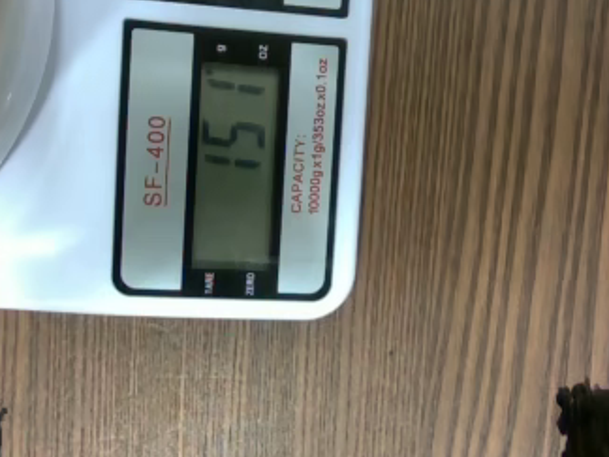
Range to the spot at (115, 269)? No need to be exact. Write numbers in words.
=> One hundred fifty-two millimetres.
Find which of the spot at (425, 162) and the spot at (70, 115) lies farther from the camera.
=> The spot at (425, 162).
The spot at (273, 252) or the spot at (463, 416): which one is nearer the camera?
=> The spot at (273, 252).
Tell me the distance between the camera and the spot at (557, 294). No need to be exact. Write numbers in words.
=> One hundred eighty-one millimetres.
